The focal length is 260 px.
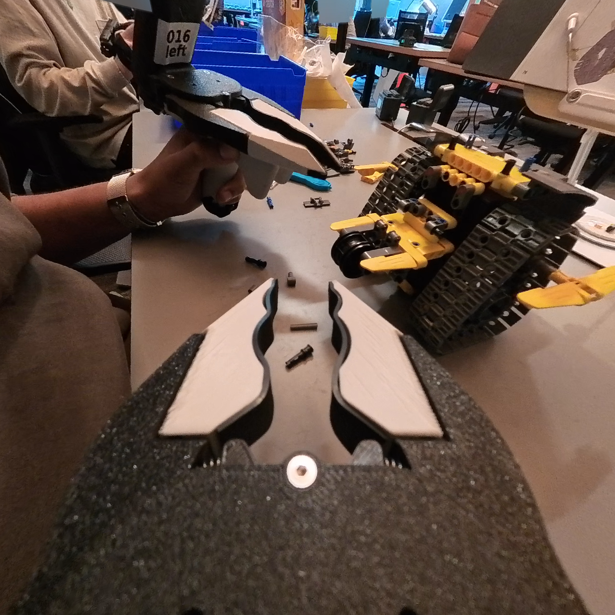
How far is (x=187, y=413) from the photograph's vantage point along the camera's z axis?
0.067 meters

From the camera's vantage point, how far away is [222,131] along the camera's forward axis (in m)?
0.198

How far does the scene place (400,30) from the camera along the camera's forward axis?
3464 millimetres

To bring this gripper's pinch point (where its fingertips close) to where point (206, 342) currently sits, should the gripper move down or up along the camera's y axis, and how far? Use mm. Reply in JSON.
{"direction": "down", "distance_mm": 27}

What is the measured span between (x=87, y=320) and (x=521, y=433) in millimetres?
311

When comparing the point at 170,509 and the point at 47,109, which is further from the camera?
the point at 47,109

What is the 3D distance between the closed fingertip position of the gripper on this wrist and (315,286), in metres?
0.108

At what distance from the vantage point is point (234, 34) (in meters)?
1.503

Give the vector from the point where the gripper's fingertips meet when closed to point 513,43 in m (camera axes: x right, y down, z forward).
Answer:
(0.262, -0.321, 0.175)

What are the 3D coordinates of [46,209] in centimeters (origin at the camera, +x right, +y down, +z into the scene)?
(-26.2, -9.8, 26.0)

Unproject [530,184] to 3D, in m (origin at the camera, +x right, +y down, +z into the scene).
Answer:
(0.129, -0.071, 0.149)

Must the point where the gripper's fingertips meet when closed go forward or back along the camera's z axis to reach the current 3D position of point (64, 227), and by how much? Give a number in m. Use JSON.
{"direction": "forward", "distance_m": 0.115}

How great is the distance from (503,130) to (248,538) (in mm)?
4962

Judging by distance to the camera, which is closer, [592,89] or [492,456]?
[492,456]

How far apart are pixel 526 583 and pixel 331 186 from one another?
0.424m

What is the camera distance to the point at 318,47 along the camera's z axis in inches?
27.79

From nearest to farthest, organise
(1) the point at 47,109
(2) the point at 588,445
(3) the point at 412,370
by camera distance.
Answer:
1. (3) the point at 412,370
2. (2) the point at 588,445
3. (1) the point at 47,109

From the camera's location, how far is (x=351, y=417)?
71 millimetres

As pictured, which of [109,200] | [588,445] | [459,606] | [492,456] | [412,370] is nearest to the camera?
[459,606]

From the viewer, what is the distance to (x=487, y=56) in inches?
13.76

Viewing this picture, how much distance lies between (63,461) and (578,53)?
573 mm

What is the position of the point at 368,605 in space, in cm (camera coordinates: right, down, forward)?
(0.9, 4.3, 3.7)

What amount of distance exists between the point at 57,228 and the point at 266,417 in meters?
0.332

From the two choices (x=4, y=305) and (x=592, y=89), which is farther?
(x=592, y=89)

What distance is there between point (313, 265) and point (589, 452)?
0.256 meters

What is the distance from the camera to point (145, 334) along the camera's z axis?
0.209 m

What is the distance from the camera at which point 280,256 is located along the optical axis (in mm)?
287
